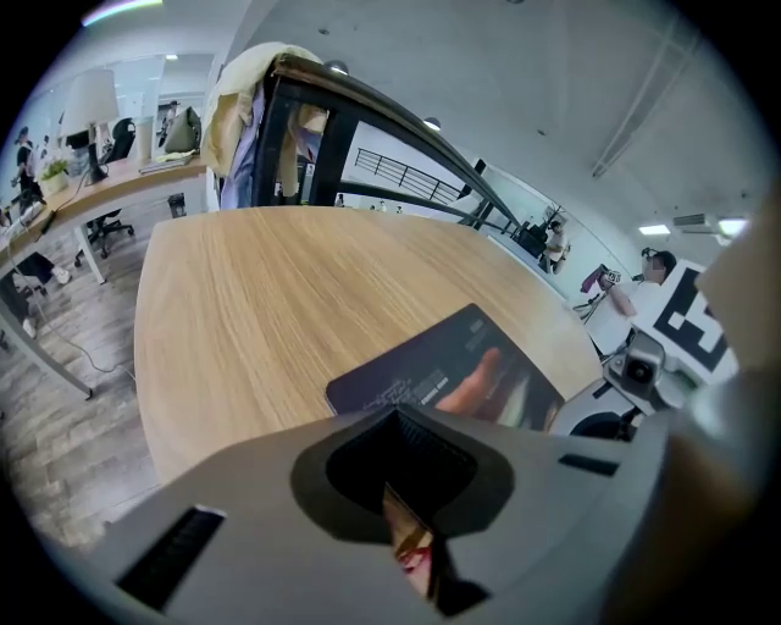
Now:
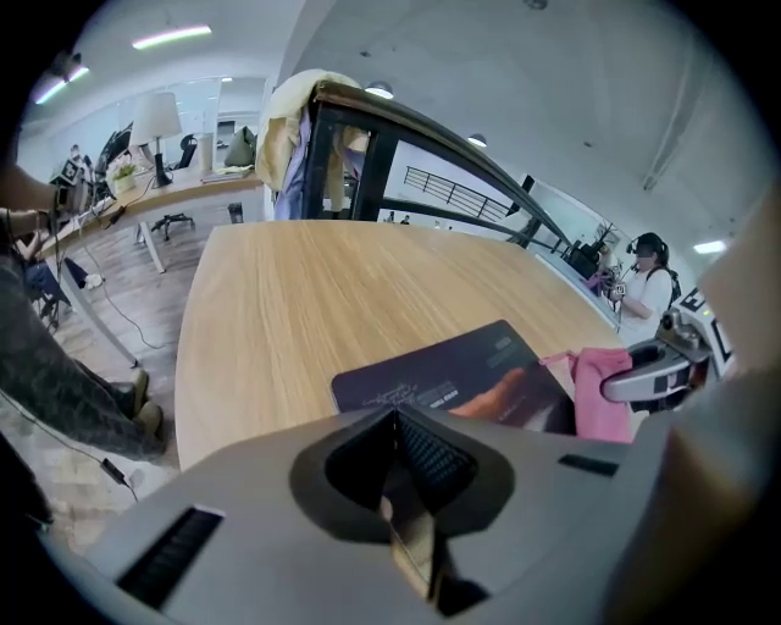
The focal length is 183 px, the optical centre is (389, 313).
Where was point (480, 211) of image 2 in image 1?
[432, 194]
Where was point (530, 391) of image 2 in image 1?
[507, 366]
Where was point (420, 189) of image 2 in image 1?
[371, 172]
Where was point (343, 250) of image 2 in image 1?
[306, 240]
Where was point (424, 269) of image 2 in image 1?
[392, 256]
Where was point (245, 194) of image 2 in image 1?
[187, 183]
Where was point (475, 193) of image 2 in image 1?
[427, 176]
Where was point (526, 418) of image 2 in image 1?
[508, 393]
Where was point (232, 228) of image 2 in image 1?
[176, 223]
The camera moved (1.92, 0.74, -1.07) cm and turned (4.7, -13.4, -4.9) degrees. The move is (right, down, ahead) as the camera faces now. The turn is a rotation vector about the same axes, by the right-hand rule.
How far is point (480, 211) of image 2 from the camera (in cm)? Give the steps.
In image 1: (432, 194)
Lens distortion: too large to triangulate
Estimated depth ≈ 485.5 cm
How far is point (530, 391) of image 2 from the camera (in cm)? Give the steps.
In image 1: (507, 366)
Lens distortion: too large to triangulate
Estimated depth ≈ 15.2 cm
